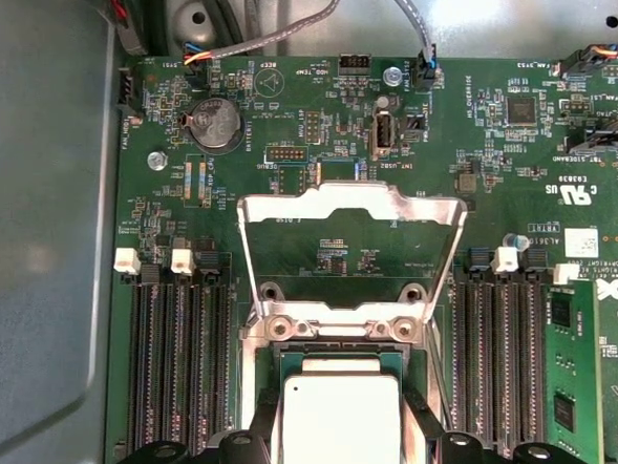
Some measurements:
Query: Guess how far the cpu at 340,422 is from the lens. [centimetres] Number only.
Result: 14.5
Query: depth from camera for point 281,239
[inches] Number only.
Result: 6.5
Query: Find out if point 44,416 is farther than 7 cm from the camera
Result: yes
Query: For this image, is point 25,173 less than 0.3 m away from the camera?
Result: yes
